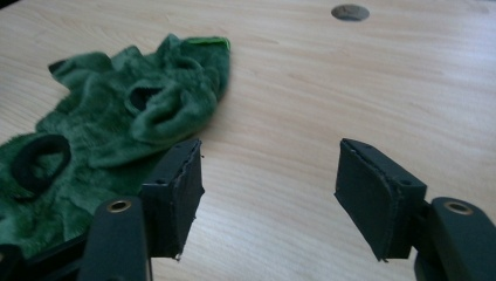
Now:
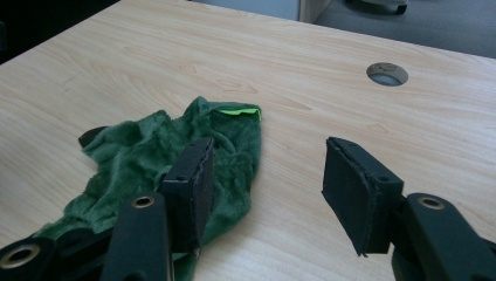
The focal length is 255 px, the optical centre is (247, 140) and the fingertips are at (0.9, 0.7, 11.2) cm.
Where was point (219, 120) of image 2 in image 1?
[189, 48]
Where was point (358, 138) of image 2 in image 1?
[321, 62]
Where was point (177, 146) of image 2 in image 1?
[148, 74]
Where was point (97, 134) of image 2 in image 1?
[67, 60]
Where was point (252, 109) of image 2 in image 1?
[220, 39]
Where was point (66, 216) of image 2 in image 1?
[37, 130]
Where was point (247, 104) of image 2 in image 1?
[216, 37]
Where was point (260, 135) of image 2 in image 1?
[228, 61]
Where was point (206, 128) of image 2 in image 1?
[176, 56]
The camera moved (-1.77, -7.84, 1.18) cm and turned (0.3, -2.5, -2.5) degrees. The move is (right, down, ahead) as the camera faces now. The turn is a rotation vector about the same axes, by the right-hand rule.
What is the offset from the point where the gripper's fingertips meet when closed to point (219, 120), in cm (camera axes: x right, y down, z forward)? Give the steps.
Match in image 1: (189, 48)
Lens distortion: small
Without the rotation = (189, 48) rotated by (-0.3, 2.5, 2.5) degrees = (205, 48)
Parallax in y = 48 − 120 = -72 px
Pixels from centre = 48 − 140 = -92 px
Depth = (focal length × move down − pixels from centre × move ahead) ÷ parallax = (255 × (-7.84) − (-92) × 1.18) ÷ (-72) = (-1999.2 − (-108.56)) ÷ (-72) = -1890.64 ÷ (-72) = 26.3 cm
Right of the camera = (x − centre x) × depth ÷ focal length = (219 − 247) × 26.3 ÷ 255 = -2.9 cm
Down from the camera = (y − centre y) × depth ÷ focal length = (120 − 140) × 26.3 ÷ 255 = -2.1 cm
From the fingertips = (right, down, depth) − fingertips = (-2.9, -2.1, 26.3) − (0.9, 0.7, 11.2) = (-3.8, -2.8, 15.1) cm
Between the fingers? no
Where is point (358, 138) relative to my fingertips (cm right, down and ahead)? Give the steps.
Match in image 1: (321, 62)
Lens distortion: small
Without the rotation = (321, 62) rotated by (-0.3, 2.5, 2.5) degrees = (336, 66)
Parallax in y = 66 − 138 = -72 px
Pixels from centre = 66 − 140 = -74 px
Depth = (focal length × move down − pixels from centre × move ahead) ÷ parallax = (255 × (-7.84) − (-74) × 1.18) ÷ (-72) = (-1999.2 − (-87.32)) ÷ (-72) = -1911.88 ÷ (-72) = 26.6 cm
Right of the camera = (x − centre x) × depth ÷ focal length = (358 − 247) × 26.6 ÷ 255 = 11.6 cm
Down from the camera = (y − centre y) × depth ÷ focal length = (138 − 140) × 26.6 ÷ 255 = -0.2 cm
From the fingertips = (right, down, depth) − fingertips = (11.6, -0.2, 26.6) − (0.9, 0.7, 11.2) = (10.7, -0.9, 15.4) cm
Between the fingers? no
